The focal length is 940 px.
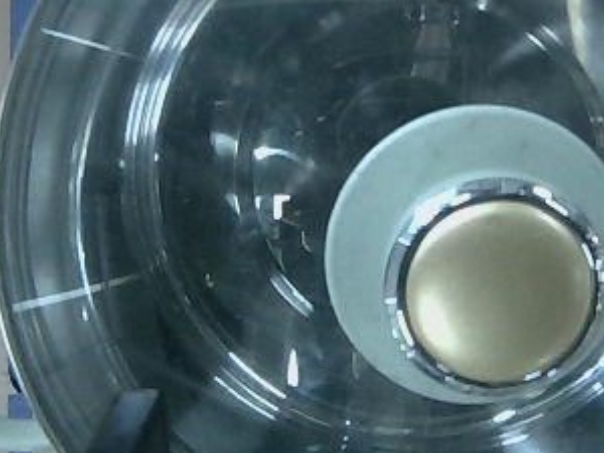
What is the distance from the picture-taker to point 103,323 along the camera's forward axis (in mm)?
267

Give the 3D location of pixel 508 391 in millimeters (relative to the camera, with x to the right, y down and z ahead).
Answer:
(42, 34, 190)

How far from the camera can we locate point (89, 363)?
26.0 centimetres

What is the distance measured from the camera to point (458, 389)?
0.19m

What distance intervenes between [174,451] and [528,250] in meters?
0.14

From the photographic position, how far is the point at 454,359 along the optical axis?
0.19m

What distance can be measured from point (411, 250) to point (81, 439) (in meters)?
0.12

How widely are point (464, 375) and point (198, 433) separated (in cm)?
12.1

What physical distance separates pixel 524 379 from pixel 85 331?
12.6cm

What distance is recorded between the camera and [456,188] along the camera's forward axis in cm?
18.7

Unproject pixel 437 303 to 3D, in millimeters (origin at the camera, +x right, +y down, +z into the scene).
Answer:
(27, 15, 186)

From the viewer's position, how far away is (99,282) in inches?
10.55

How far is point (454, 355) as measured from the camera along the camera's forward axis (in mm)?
188

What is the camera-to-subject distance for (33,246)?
9.94 inches

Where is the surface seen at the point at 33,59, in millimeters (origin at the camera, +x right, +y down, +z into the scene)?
(-66, -41, 237)

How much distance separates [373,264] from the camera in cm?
20.5
